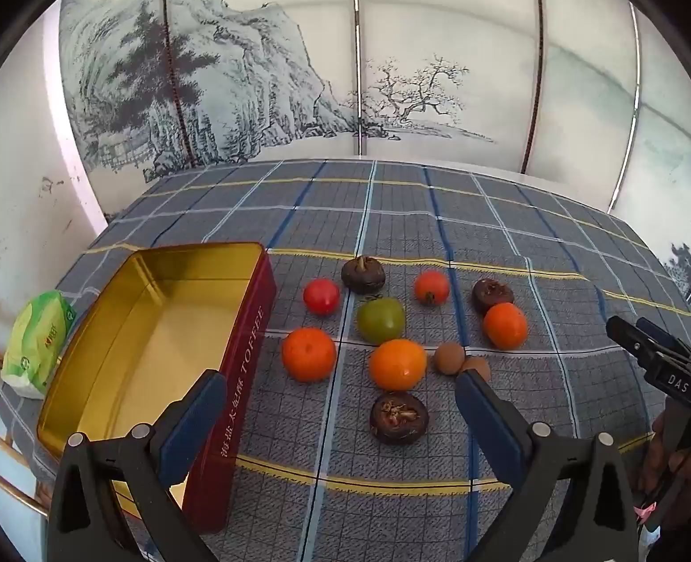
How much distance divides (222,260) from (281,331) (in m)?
0.098

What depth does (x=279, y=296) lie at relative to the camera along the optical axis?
25.8cm

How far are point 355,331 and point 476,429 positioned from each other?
154 mm

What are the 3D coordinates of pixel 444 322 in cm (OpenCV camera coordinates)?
(8.7, 3.6, 22.8)

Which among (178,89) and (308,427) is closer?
(308,427)

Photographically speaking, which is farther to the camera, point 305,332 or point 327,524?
point 305,332

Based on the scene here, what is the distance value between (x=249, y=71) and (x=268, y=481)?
2.601 ft

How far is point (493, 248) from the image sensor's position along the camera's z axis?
12.25 inches

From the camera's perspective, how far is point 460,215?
0.371 m

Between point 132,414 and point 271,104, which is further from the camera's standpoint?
point 271,104

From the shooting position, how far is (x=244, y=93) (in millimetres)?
557

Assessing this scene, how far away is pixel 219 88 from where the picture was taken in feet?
1.751

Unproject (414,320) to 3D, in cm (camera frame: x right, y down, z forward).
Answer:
(6.1, 3.4, 23.3)

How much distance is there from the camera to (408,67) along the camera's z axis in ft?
1.709

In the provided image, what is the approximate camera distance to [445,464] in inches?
5.53

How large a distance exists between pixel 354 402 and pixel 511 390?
0.126 metres

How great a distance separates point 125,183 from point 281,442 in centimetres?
99.0

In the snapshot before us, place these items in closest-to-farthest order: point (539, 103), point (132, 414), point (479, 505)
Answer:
point (479, 505), point (132, 414), point (539, 103)

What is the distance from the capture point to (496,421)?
6.7cm

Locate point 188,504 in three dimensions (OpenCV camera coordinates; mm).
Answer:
(-77, 109, 83)

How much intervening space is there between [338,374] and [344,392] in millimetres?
16

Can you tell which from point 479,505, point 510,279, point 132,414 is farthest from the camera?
point 510,279

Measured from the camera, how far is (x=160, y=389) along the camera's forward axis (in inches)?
7.06
